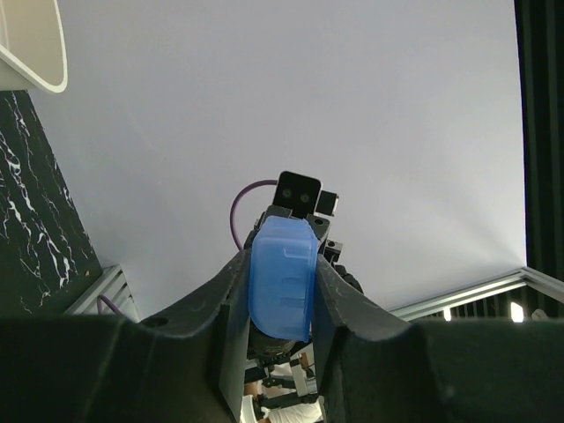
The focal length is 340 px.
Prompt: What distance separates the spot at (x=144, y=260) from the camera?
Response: 73.2 cm.

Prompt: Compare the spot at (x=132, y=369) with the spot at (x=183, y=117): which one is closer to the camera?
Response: The spot at (x=132, y=369).

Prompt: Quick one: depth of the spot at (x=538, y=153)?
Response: 179.3 cm.

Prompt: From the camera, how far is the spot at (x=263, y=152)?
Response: 70.4 cm.

